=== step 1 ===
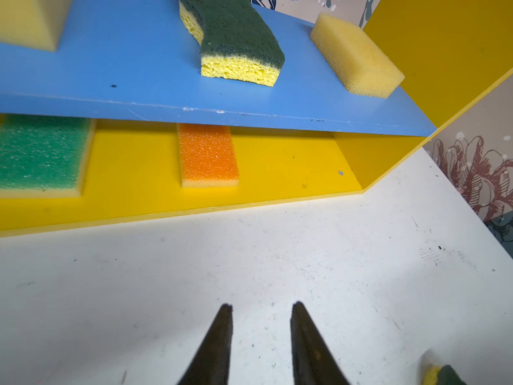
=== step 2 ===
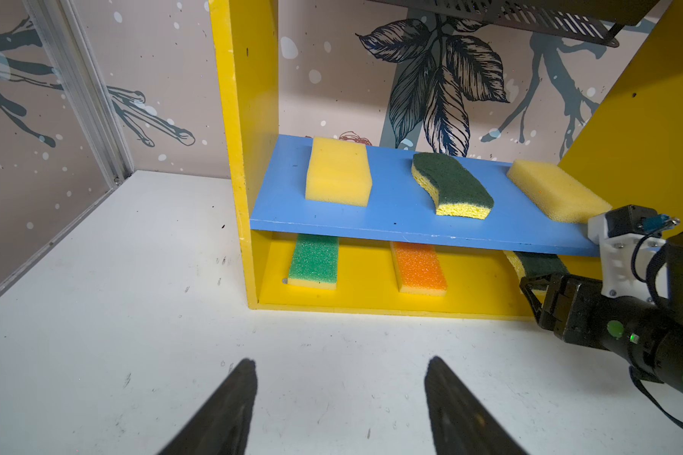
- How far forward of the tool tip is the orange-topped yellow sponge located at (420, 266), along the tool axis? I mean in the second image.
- 25.8 cm along the approach axis.
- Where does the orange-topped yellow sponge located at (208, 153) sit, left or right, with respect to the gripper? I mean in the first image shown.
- For the orange-topped yellow sponge located at (208, 153), it's left.
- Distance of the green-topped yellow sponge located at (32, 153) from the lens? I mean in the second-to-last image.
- The depth is 19.9 cm.
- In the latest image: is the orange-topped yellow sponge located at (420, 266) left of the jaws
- no
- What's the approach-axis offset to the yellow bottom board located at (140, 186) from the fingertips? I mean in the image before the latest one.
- 15.5 cm forward.
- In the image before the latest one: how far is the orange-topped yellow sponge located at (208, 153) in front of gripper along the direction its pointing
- Around 20.0 cm forward.
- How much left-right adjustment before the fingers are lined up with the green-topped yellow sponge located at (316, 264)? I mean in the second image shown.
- Probably 2.9 cm left.
